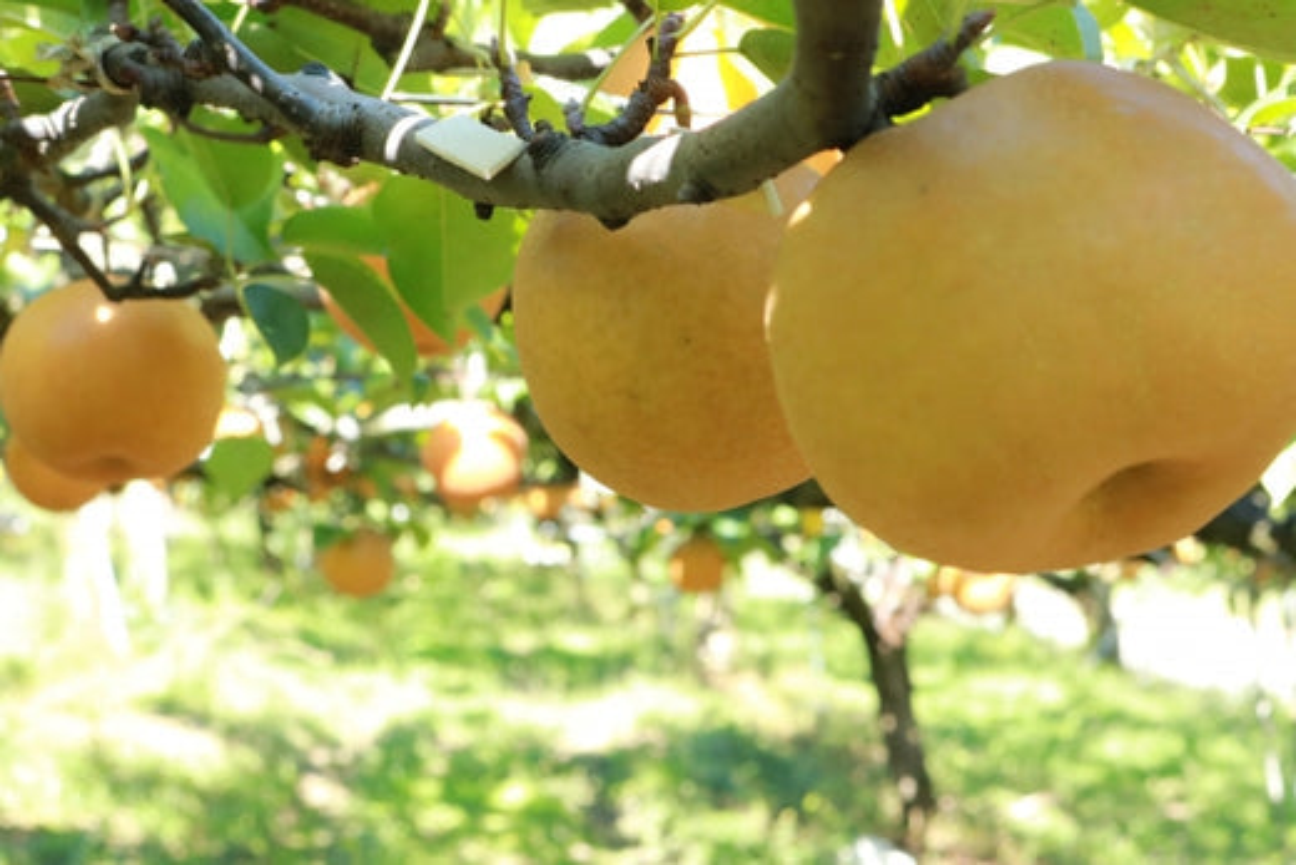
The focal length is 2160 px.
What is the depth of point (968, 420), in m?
0.48
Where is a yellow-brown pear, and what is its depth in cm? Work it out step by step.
Position in the image: (659, 350)
Opposite edges: (624, 228), (709, 509)
Span in pixels = √((709 − 624)² + (509 − 228)²) = 294 px
Real span ≈ 8.3 cm
Distance from the camera = focal length × real span / span in pixels = 2160 × 8.3 / 294 = 61.0 cm
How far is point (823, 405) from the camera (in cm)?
50.0
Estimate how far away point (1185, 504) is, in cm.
52.8
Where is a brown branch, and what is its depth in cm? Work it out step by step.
Position in the image: (930, 71)
Opposite edges: (878, 113), (993, 18)
Span in pixels = √((993 − 878)² + (113 − 18)²) = 149 px
Real span ≈ 3.5 cm
Distance from the camera = focal length × real span / span in pixels = 2160 × 3.5 / 149 = 50.7 cm
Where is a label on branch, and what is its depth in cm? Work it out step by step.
Position in the image: (472, 145)
Opposite edges: (414, 133), (519, 155)
Span in pixels = √((519 − 414)² + (155 − 133)²) = 107 px
Real span ≈ 2.9 cm
Distance from the camera = focal length × real span / span in pixels = 2160 × 2.9 / 107 = 58.5 cm
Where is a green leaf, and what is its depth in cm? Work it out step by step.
Position in the image: (442, 250)
Opposite edges: (385, 185), (484, 295)
Span in pixels = √((484 − 385)² + (295 − 185)²) = 148 px
Real span ≈ 5.9 cm
Distance from the camera = focal length × real span / span in pixels = 2160 × 5.9 / 148 = 86.1 cm
